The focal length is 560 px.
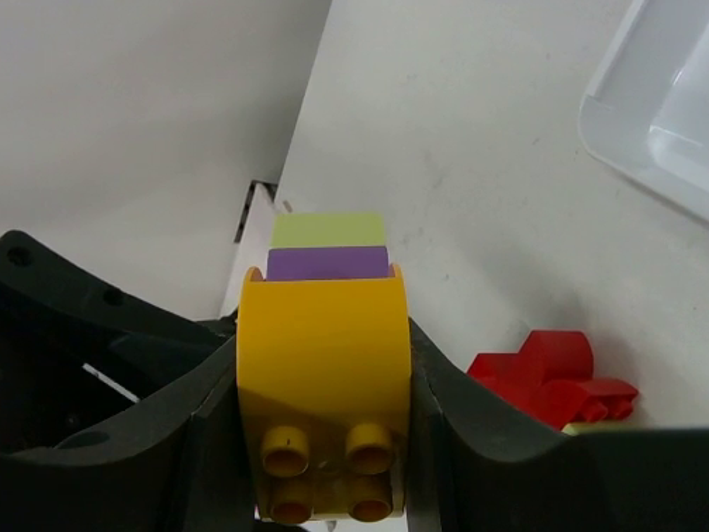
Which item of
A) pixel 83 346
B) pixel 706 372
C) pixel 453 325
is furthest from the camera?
pixel 453 325

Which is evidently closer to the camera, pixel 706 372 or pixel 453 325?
pixel 706 372

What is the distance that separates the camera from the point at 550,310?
0.896 feet

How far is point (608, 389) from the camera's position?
22.4 cm

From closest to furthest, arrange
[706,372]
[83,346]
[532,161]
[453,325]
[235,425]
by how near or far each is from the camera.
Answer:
[235,425] → [83,346] → [706,372] → [532,161] → [453,325]

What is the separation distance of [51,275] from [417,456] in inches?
5.69

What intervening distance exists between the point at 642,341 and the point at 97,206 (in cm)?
60.8

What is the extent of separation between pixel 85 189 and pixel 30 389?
0.52 m

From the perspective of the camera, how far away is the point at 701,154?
211 millimetres

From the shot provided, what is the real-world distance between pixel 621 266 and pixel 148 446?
0.22 m

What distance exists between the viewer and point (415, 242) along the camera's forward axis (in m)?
0.38

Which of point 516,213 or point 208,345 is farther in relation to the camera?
point 516,213

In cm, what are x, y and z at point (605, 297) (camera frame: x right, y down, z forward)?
(11.1, 1.4, 24.6)

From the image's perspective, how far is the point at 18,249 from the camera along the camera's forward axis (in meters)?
0.18

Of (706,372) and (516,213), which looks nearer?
(706,372)

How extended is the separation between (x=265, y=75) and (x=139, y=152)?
171 millimetres

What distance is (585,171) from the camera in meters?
0.26

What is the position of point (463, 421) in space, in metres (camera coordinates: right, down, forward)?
(0.016, 0.022, 0.080)

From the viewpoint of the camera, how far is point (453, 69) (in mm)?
361

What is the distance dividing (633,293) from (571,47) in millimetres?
127

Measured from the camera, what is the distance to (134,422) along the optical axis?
0.08 m

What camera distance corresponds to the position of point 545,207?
28.2 centimetres

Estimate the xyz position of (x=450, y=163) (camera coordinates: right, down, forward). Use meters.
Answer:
(0.062, -0.065, 0.356)
